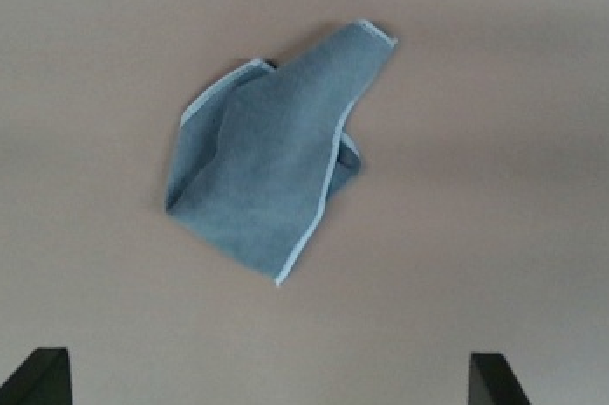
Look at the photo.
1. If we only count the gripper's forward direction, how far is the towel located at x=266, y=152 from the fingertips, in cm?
32.2 cm in the pointing direction.
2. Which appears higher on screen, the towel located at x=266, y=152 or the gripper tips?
In the shot, the towel located at x=266, y=152 appears higher than the gripper tips.
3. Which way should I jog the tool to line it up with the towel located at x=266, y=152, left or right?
Left, no doubt.
